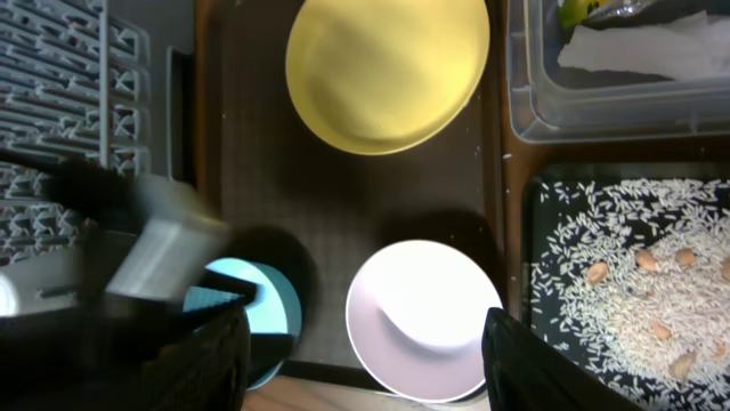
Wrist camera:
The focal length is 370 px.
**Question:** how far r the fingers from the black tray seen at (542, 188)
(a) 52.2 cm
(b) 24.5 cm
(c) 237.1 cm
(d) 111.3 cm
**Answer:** b

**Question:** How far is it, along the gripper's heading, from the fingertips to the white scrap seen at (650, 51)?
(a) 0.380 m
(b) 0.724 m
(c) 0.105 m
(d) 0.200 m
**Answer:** d

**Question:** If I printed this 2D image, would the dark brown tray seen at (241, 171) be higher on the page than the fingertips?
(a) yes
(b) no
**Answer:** a

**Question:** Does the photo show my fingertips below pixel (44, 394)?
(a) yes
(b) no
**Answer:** b

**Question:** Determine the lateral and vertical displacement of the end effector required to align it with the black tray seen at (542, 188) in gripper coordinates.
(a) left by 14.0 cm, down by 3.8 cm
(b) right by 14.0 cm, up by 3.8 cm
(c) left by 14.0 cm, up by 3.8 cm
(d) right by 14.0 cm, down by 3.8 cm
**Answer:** d

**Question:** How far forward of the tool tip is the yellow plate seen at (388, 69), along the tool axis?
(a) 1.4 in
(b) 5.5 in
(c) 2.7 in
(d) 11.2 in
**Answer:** d

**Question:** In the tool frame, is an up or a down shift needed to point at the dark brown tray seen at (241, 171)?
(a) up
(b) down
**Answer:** b

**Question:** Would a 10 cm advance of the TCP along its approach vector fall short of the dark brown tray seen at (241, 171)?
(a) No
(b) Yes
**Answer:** b

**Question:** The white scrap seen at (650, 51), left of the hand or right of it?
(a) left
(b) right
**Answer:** b

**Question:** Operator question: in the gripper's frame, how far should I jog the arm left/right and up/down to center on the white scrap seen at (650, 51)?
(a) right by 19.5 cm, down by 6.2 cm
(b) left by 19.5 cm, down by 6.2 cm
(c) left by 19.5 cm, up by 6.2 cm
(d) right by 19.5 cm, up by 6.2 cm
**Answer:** d

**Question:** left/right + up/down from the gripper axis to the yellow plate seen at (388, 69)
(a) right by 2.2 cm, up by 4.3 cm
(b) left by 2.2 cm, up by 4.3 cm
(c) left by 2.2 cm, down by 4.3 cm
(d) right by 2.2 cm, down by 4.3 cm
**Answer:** a

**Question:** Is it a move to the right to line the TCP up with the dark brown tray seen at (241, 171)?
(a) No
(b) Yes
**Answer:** a

